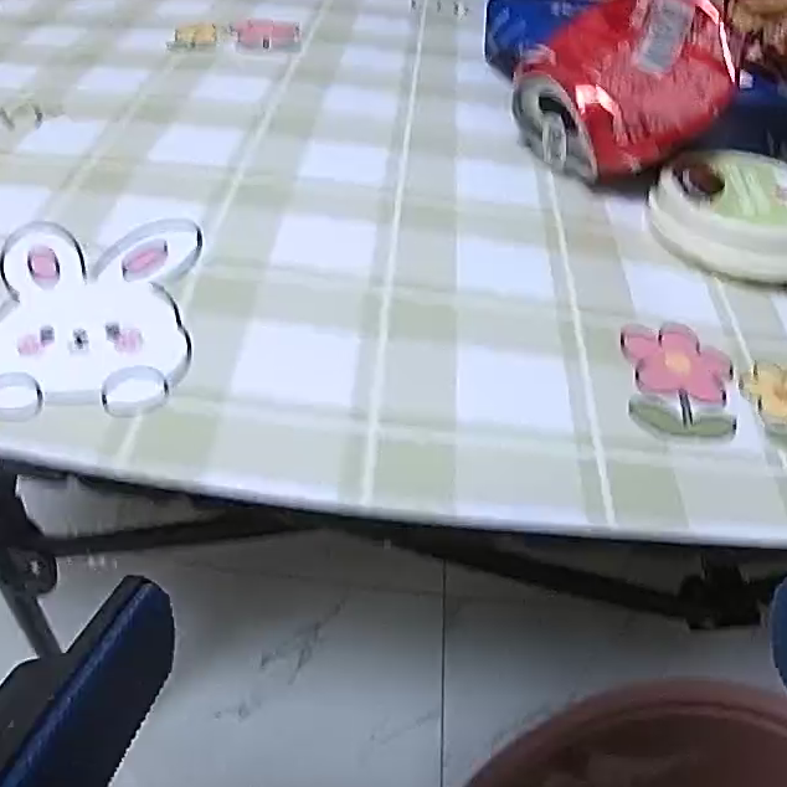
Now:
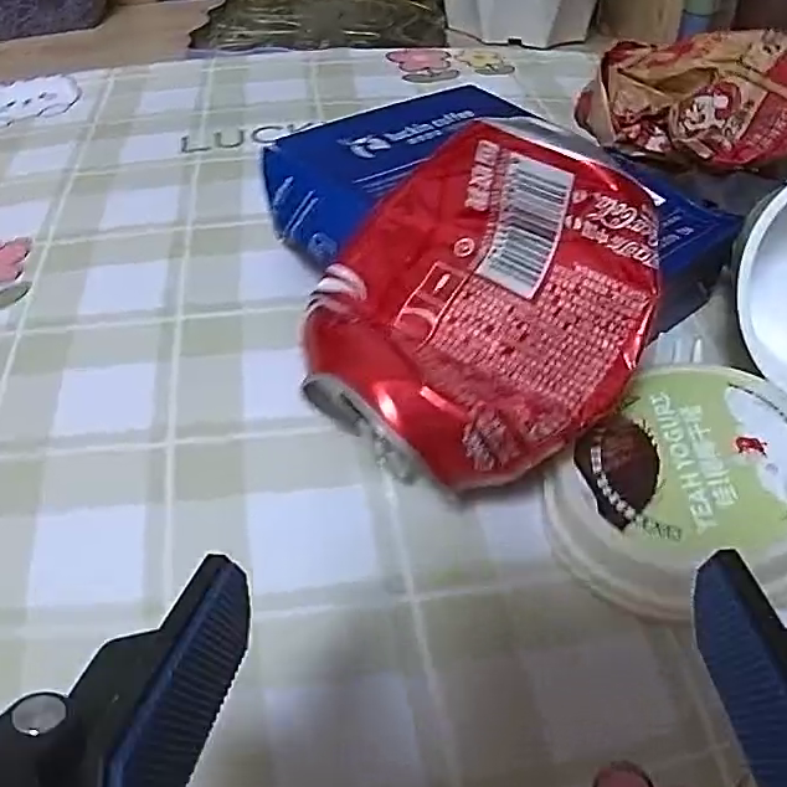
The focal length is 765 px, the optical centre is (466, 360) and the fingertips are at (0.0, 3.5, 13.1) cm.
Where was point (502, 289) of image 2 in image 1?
[645, 66]
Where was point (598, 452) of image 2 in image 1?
[688, 173]
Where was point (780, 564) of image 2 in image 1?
out of view
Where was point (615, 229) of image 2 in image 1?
[714, 42]
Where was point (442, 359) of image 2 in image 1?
[604, 87]
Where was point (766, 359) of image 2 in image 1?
out of view
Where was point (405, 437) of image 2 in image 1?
[580, 117]
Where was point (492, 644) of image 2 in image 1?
[604, 253]
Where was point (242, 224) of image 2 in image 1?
[458, 48]
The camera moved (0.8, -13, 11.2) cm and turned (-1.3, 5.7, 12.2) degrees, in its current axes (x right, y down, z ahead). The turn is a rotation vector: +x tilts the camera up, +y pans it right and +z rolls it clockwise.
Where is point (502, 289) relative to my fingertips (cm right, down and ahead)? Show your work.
In image 1: (645, 66)
Lens distortion: too large to triangulate
Depth ≈ 21.2 cm
Right of the camera = (x - centre x) · depth / focal length = (502 - 466) · 21.2 / 765 = 1.0 cm
Down from the camera = (y - centre y) · depth / focal length = (289 - 360) · 21.2 / 765 = -2.0 cm
From the fingertips = (right, down, depth) - fingertips = (1.0, -2.0, 21.2) - (0.0, 3.5, 13.1) = (1.0, -5.5, 8.1) cm
Between the fingers? no
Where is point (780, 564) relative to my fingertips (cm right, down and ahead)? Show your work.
In image 1: out of view, so can't triangulate
Depth ≈ 18.4 cm
Right of the camera ≈ 8.2 cm
Down from the camera ≈ 5.3 cm
From the fingertips = (right, down, depth) - fingertips = (8.2, 5.3, 18.4) - (0.0, 3.5, 13.1) = (8.2, 1.8, 5.3) cm
Between the fingers? no
